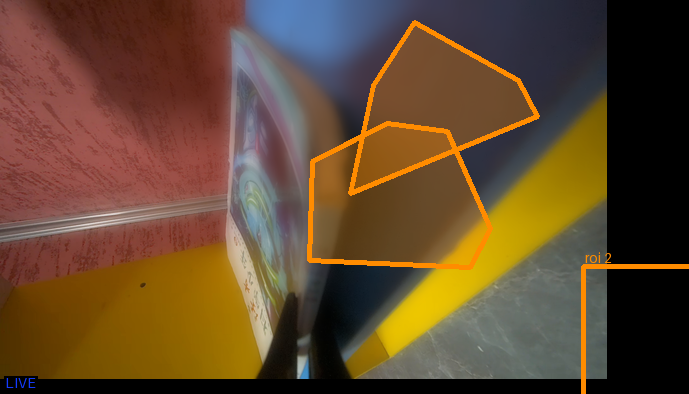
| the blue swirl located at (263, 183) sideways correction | 0.023m left |
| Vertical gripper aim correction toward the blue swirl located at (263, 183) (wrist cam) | up |
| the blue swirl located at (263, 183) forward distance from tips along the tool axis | 0.067m |
